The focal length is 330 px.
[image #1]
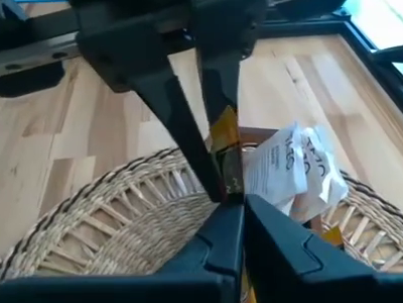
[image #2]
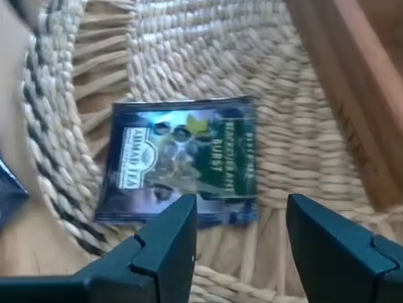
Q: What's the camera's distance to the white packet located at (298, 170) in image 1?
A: Around 20.9 centimeters.
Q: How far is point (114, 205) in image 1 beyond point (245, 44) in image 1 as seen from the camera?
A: I'd say 16.7 centimeters.
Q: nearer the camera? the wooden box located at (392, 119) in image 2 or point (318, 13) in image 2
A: the wooden box located at (392, 119) in image 2
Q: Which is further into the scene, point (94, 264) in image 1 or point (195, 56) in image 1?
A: Point (195, 56) in image 1, I'd say.
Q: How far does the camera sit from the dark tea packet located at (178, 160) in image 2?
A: Approximately 15.9 centimeters.
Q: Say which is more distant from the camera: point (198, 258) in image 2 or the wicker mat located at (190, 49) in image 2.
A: It would be the wicker mat located at (190, 49) in image 2.
